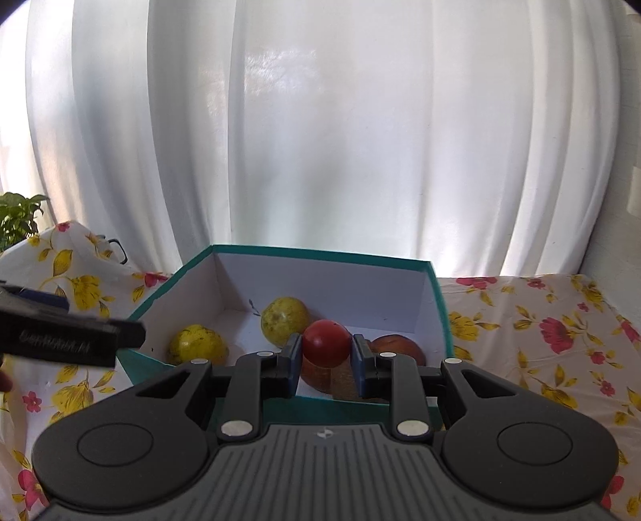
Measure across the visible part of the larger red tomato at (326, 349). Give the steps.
Real size ≈ 2.1 cm
Opposite edges: (326, 319), (326, 367)
Size in pixels = 367 - 319 = 48 px
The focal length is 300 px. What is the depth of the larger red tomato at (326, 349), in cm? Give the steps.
Depth = focal length · real size / size in pixels = 300 · 2.1 / 48 = 13.1 cm
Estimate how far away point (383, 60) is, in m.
0.342
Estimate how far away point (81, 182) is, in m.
0.469
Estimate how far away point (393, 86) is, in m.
0.362
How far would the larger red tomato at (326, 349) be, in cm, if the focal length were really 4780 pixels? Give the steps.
Depth = focal length · real size / size in pixels = 4780 · 2.1 / 48 = 209.1 cm
